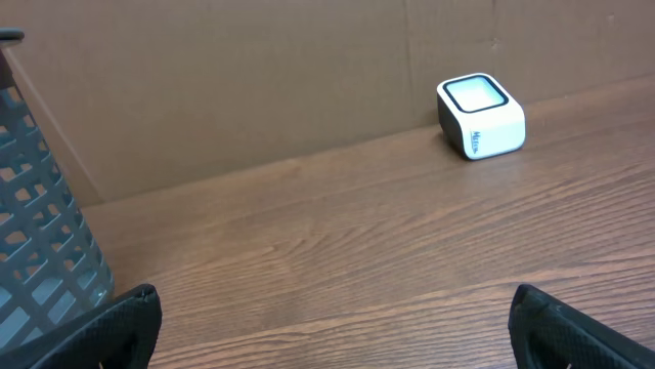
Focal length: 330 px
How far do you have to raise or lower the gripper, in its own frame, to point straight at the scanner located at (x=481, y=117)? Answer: 4.3 cm down
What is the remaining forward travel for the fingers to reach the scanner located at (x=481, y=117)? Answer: approximately 37.7 cm
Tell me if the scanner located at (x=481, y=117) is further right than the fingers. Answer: yes
